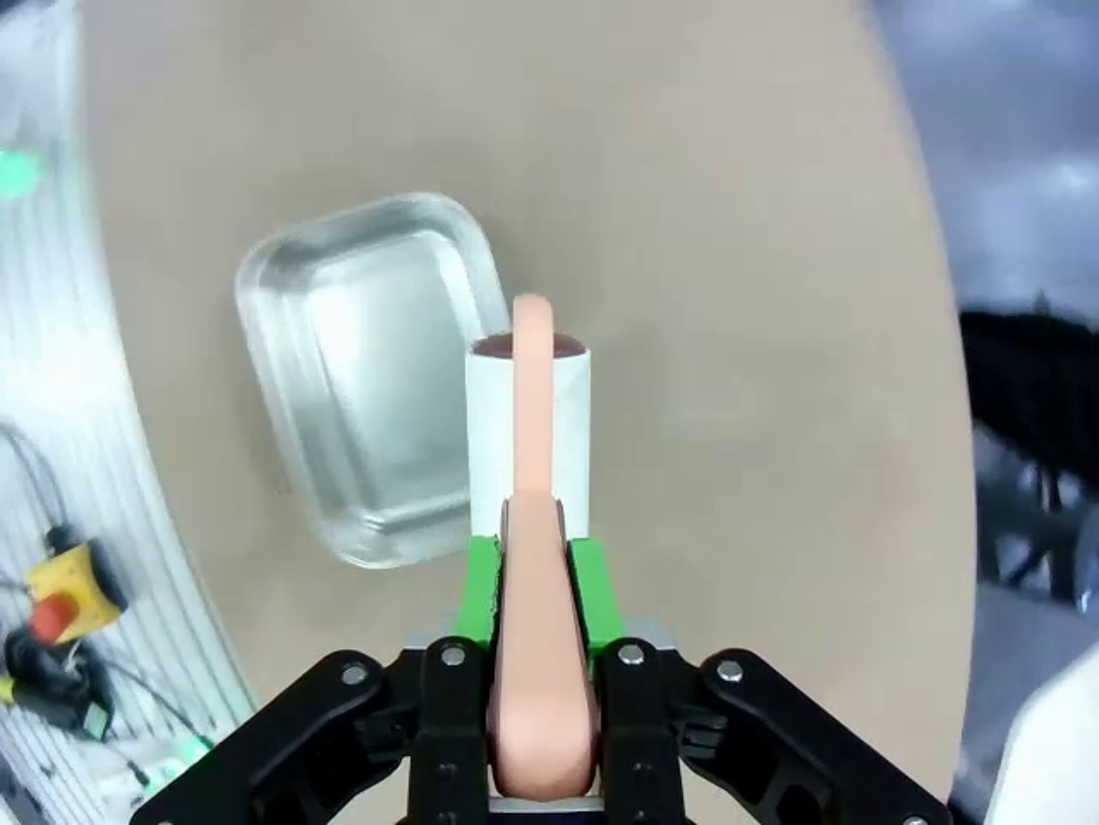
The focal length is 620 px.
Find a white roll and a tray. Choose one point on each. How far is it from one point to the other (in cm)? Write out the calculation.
White roll: at (490, 373), depth ≈ 19.5 cm
Tray: at (364, 305), depth ≈ 36.1 cm
Difference across the image ≈ 10.9 cm
Depth difference = 36.1 - 19.5 = 16.6 cm
Straight-line distance = √(difference across the image² + depth difference²) = √(10.9² + 16.6²) = 19.9 cm
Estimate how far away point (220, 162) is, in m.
0.337
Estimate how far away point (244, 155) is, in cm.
33.9
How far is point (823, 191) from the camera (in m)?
0.394
